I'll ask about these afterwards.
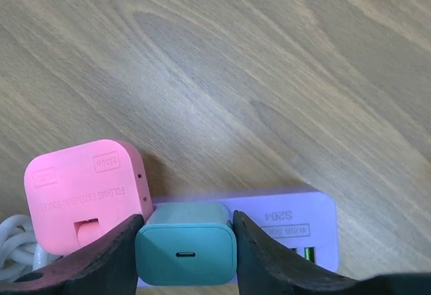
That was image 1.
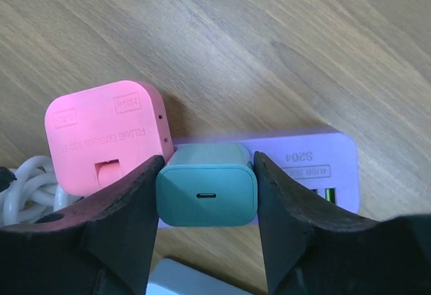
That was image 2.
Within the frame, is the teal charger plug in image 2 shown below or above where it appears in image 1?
Above

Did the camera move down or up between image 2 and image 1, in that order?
Up

